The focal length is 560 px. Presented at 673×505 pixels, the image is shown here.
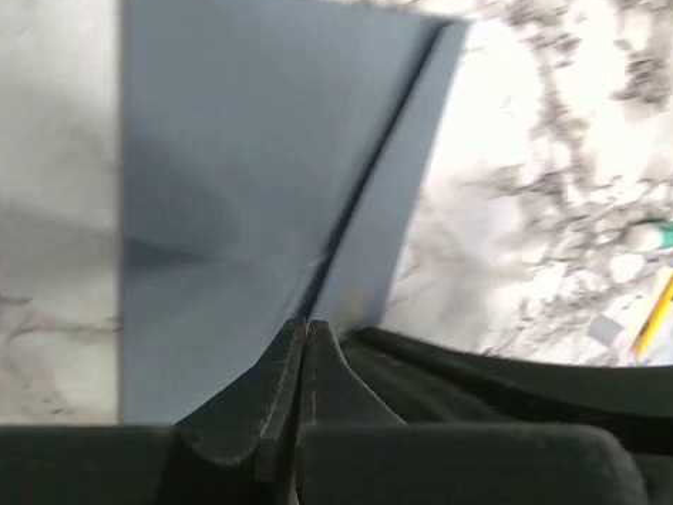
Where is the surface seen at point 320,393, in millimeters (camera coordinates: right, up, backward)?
(-3, -23, -92)

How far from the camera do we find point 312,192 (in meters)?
0.174

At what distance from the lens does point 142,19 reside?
0.119 m

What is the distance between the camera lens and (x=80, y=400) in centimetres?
15.6

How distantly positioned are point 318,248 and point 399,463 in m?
0.157

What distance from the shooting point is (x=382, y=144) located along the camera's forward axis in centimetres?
18.4

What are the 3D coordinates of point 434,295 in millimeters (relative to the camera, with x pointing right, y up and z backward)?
(45, -19, -253)

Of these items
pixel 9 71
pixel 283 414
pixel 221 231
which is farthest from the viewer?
pixel 221 231

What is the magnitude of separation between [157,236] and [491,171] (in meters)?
0.146

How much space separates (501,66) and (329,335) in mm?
131

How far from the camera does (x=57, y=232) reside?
12.9cm

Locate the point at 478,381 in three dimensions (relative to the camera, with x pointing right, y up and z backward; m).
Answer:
(0.048, -0.044, -0.189)

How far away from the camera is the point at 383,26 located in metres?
0.161

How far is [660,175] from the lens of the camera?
0.366m

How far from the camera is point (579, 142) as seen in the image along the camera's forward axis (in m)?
0.273

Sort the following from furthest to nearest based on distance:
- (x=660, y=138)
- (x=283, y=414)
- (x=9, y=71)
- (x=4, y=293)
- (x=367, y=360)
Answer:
(x=660, y=138) > (x=367, y=360) > (x=4, y=293) > (x=9, y=71) > (x=283, y=414)

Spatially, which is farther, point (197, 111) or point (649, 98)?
point (649, 98)

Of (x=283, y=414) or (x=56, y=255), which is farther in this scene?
(x=56, y=255)

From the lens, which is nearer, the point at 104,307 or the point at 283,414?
the point at 283,414

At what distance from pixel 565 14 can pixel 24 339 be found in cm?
21.5

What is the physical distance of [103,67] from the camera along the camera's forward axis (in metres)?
0.119

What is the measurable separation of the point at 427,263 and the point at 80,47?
16.0 centimetres

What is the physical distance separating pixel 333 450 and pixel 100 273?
125mm
